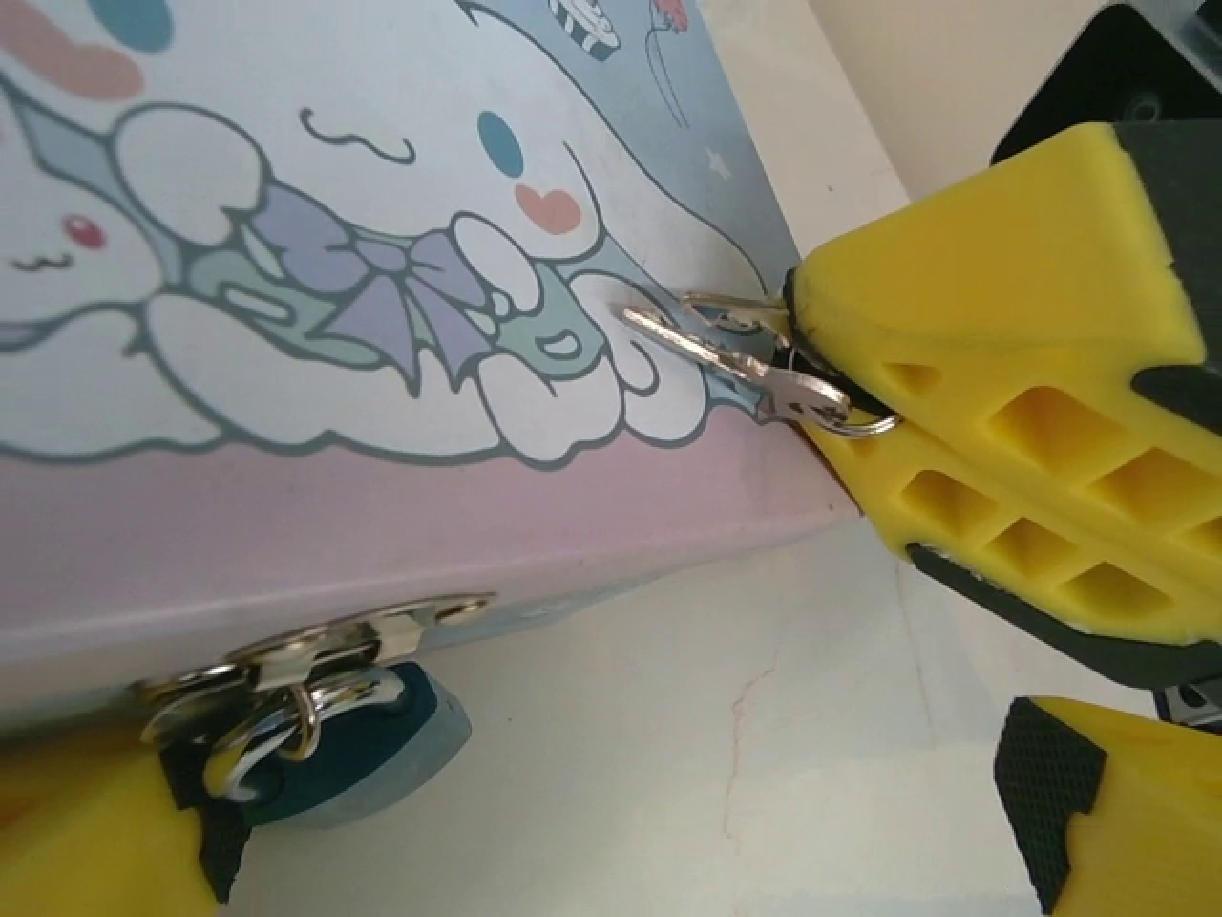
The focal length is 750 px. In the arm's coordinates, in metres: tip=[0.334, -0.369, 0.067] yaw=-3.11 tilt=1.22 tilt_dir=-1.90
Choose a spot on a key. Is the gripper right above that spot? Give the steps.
Key: pixel (734, 354)
Going straight down, the gripper lands at: (419, 790)
Gap right in the image ~ -0.011 m, after correcting for the viewing angle (in raw pixels, the point is right of the landing spot)
Gap up in the image ~ 0.035 m
Image right, in the arm's axes = (cos(yaw), sin(yaw)) = (cos(-3.11), sin(-3.11)) = (-1.000, -0.032)
Image up, in the arm's axes = (-sin(yaw), cos(yaw)) = (0.032, -1.000)
Move = gap right * image right + gap up * image up = -0.011 * (-1.000, -0.032) + 0.035 * (0.032, -1.000) = (0.012, -0.035) m
Goal = tip + move = (0.334, -0.369) + (0.012, -0.035) = (0.346, -0.404) m
Distance to move = sqrt(0.012**2 + (-0.035)**2) = 0.037 m
Lined up (within 0.02 m)? 0.037 >= 0.02, so no
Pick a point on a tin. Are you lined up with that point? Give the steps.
Tin: pixel (285, 545)
Going straight down, the gripper lands at: (419, 790)
Gap right in the image ~ -0.052 m
Gap up in the image ~ -0.001 m
Image right, in the arm's axes = (cos(yaw), sin(yaw)) = (cos(-3.11), sin(-3.11)) = (-1.000, -0.032)
Image up, in the arm's axes = (-sin(yaw), cos(yaw)) = (0.032, -1.000)
Move = gap right * image right + gap up * image up = -0.052 * (-1.000, -0.032) + (-0.001) * (0.032, -1.000) = (0.052, 0.003) m
Goal = tip + move = (0.334, -0.369) + (0.052, 0.003) = (0.386, -0.366) m
Distance to move = sqrt(0.052**2 + 0.003**2) = 0.052 m
Lined up (within 0.02 m)? 0.052 >= 0.02, so no
